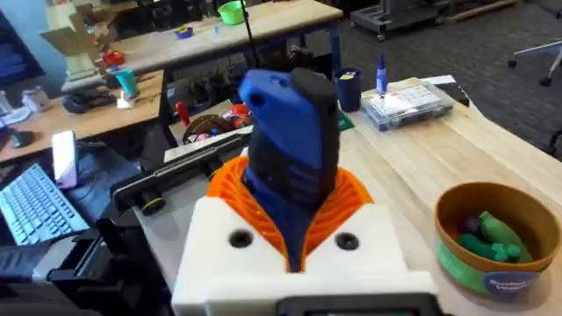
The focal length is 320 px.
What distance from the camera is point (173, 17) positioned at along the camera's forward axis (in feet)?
8.838

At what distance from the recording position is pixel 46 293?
1.140 feet

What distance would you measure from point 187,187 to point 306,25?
6.901ft

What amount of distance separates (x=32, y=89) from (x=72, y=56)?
529 millimetres

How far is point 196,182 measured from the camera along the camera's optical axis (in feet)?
0.955

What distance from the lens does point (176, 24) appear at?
2.747 metres

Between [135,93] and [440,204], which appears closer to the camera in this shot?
[440,204]

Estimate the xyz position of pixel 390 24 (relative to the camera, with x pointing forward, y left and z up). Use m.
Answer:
(3.751, -1.233, 1.510)

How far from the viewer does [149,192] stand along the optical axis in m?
0.261

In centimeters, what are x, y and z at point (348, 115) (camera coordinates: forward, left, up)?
(85.8, -16.9, 10.1)

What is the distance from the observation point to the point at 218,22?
2.577 metres

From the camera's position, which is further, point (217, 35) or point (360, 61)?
point (360, 61)

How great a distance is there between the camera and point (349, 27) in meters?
4.386

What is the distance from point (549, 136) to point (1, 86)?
2980 millimetres

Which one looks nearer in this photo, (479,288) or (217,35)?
(479,288)

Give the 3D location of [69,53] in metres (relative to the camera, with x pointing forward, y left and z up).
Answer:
(2.055, 1.379, 0.637)

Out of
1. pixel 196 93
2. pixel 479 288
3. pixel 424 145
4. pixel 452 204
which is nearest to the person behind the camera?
pixel 479 288

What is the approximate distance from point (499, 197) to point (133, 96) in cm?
156.9

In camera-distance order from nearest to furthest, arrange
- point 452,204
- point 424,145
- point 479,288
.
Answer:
point 479,288 < point 452,204 < point 424,145

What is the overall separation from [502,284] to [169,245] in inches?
15.26

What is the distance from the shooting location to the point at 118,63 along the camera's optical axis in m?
2.104

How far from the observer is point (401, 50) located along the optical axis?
343.1cm

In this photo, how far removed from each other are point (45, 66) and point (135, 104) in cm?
118.3
